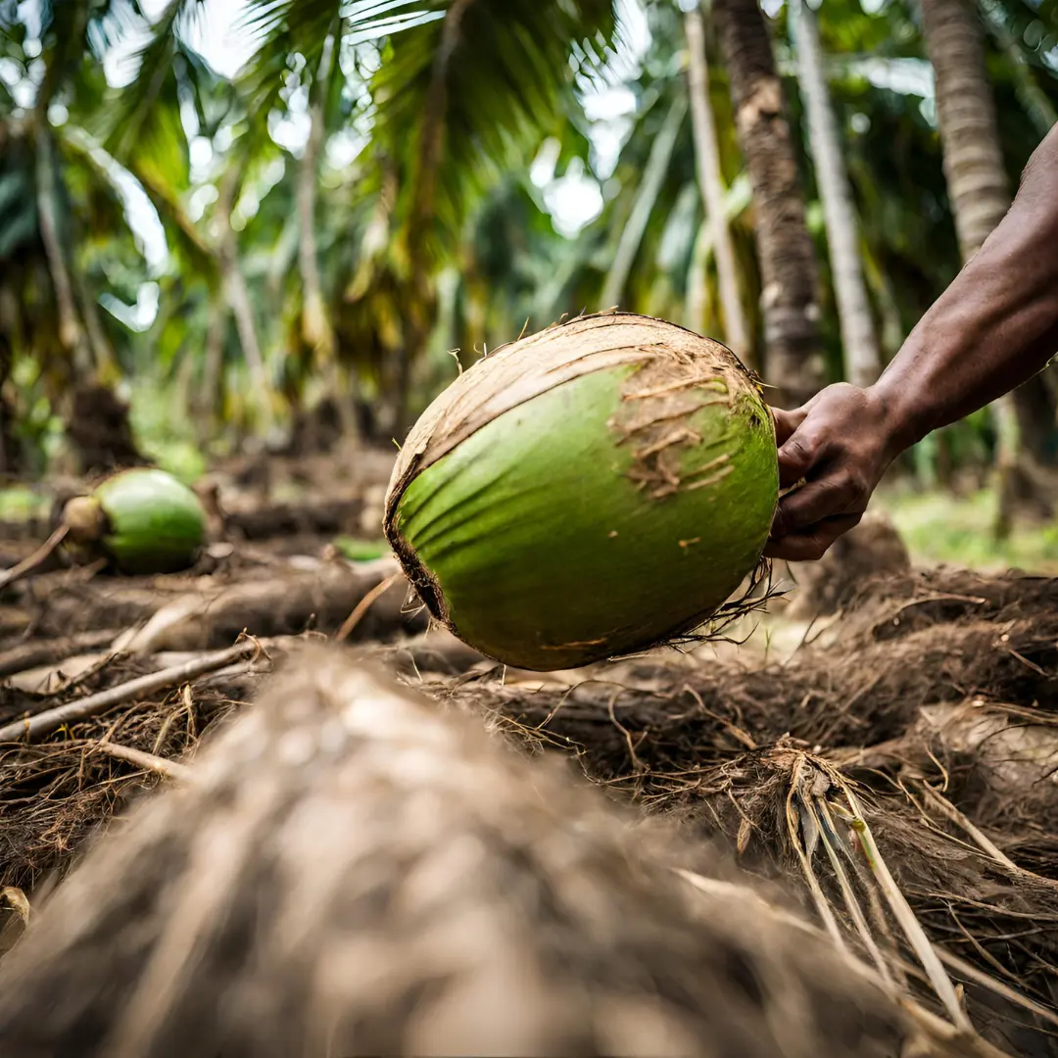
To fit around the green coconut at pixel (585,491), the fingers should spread 19.4 cm.
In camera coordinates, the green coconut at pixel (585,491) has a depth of 56.7 cm.
